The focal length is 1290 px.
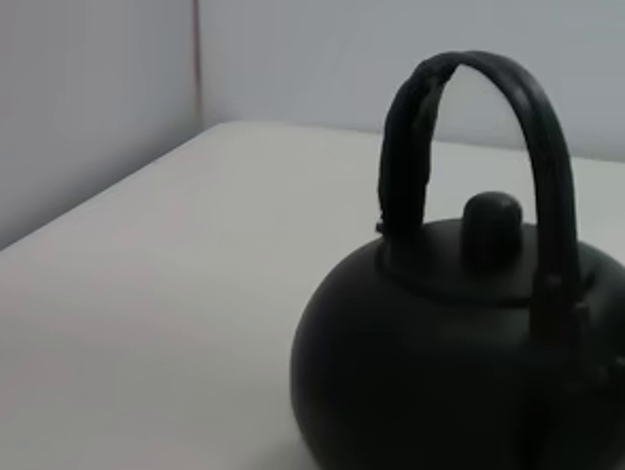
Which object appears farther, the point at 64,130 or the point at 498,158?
the point at 498,158

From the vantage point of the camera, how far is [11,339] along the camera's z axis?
0.588 meters

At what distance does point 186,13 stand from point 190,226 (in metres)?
0.211

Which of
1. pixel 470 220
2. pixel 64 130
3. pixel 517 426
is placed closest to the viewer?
pixel 517 426

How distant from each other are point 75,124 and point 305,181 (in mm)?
140

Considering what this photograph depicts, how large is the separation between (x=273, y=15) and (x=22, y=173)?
24.8 cm

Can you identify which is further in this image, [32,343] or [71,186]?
[71,186]

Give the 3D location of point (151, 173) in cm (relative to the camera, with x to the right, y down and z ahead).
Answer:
(-9.8, -3.8, 81.6)

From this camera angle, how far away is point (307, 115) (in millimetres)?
911

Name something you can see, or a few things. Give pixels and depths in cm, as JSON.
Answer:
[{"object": "teapot", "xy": [477, 385], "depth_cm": 37.8}]

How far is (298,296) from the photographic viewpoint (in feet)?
2.073

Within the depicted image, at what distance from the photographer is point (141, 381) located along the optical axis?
54.6 cm

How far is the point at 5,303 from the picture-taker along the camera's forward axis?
2.050 ft

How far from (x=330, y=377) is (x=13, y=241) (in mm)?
349

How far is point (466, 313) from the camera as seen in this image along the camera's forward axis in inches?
15.52

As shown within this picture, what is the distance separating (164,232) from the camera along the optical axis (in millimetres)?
717

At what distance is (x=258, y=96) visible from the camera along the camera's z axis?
91.6 centimetres

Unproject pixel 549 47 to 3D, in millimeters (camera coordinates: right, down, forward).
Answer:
(154, -122, 845)
